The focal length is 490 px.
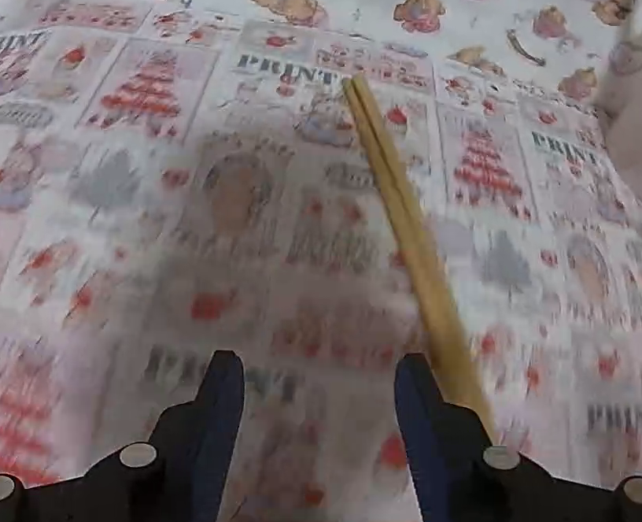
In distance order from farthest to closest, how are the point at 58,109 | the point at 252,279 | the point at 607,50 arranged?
the point at 607,50 > the point at 58,109 > the point at 252,279

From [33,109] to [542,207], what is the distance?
0.850 feet

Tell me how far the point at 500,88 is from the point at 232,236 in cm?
20.4

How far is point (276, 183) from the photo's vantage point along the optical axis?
200 mm

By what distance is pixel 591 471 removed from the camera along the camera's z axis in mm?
162

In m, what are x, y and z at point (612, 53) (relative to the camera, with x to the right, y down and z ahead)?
(0.198, -0.138, 0.261)

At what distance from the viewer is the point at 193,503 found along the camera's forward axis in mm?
72

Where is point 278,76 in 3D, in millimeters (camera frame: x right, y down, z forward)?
(-22, -95, 236)

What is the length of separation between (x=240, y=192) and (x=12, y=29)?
19.6 cm

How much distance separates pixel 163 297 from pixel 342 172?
0.096 m

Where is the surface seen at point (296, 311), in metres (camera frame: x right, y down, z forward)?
(-0.009, 0.018, 0.172)

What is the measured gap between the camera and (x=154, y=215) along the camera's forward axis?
17.9cm

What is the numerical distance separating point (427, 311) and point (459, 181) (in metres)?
0.077

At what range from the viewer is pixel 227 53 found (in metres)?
0.238

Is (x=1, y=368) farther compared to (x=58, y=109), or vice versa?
(x=58, y=109)

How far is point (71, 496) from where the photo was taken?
0.230ft

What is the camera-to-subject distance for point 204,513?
0.247 feet

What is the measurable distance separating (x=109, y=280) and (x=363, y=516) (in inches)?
4.65

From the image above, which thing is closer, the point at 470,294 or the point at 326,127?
the point at 470,294

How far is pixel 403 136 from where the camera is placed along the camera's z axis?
233mm

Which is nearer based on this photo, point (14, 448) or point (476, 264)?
point (14, 448)

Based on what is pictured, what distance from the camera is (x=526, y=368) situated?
0.181m

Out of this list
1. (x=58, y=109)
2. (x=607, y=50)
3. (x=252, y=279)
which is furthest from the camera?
(x=607, y=50)
